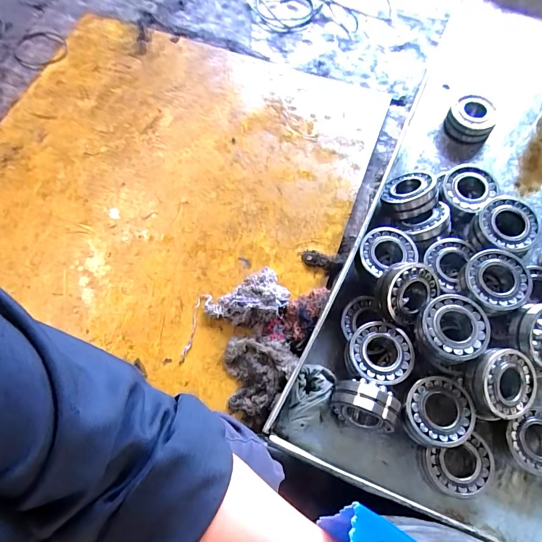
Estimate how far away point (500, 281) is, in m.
0.633
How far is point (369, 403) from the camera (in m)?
0.597
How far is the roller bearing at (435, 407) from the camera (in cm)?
61.7
